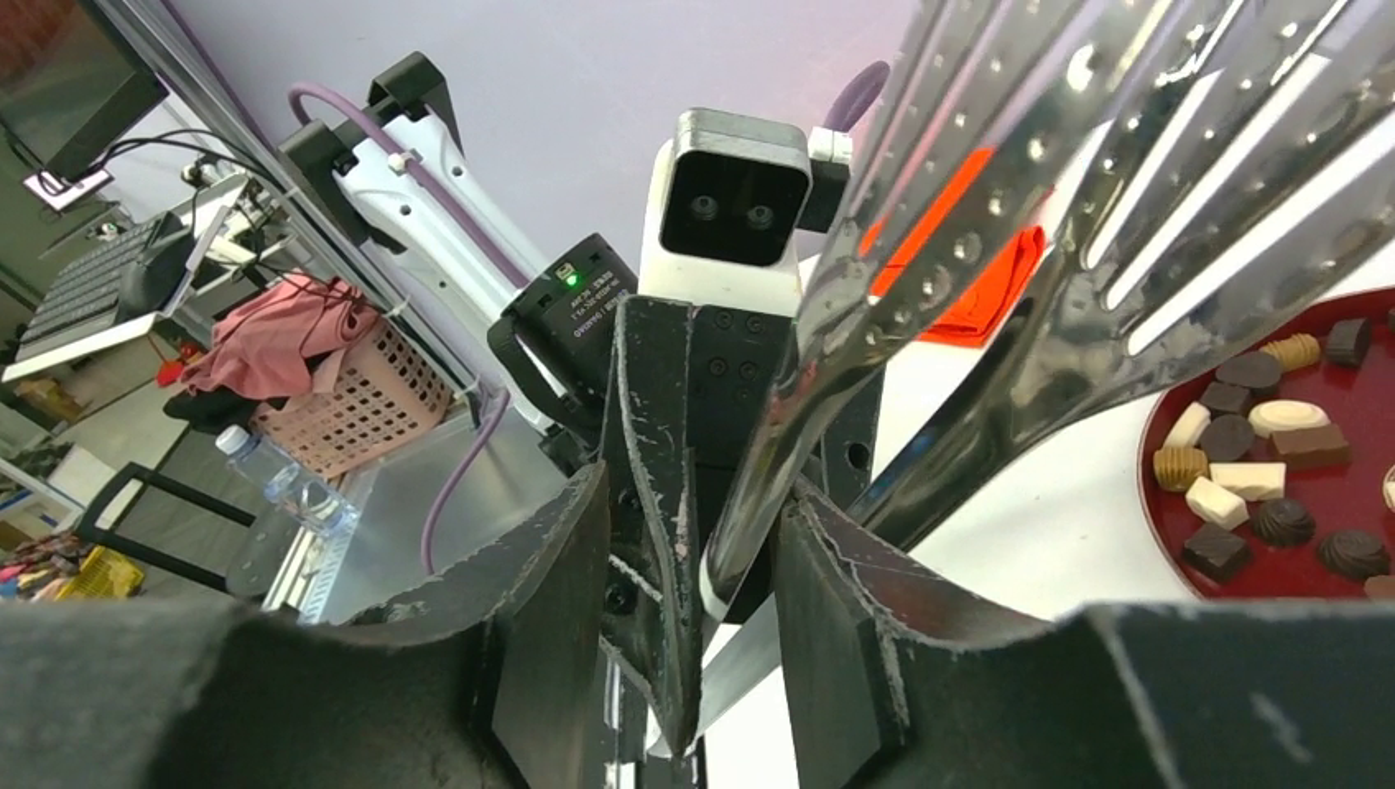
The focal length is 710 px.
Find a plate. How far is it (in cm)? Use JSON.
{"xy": [1353, 393], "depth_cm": 43.9}
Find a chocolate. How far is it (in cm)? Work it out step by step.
Location: (1218, 554)
Edges: (1197, 571), (1235, 534)
Apparent span = sqrt((1235 - 1197)**2 + (571 - 534)**2) = 53 px
True span ~ 2.9 cm
Distance = focal length * true span / apparent span = 710 * 2.9 / 53 = 38.8 cm
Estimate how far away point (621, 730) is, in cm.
51.8
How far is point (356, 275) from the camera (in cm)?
85.6
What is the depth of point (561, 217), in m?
0.84
